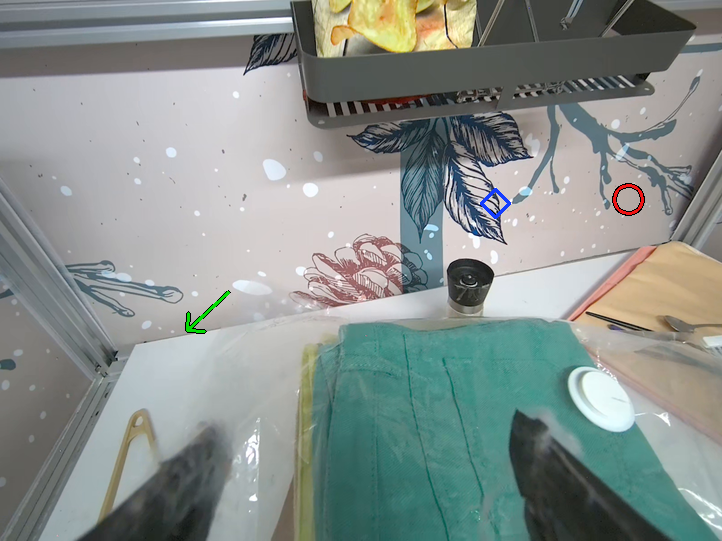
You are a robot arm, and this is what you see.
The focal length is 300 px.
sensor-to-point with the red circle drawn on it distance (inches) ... 24.8
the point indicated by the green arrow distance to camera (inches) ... 22.5
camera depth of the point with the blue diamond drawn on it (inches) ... 22.6
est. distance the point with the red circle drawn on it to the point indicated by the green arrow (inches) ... 36.5
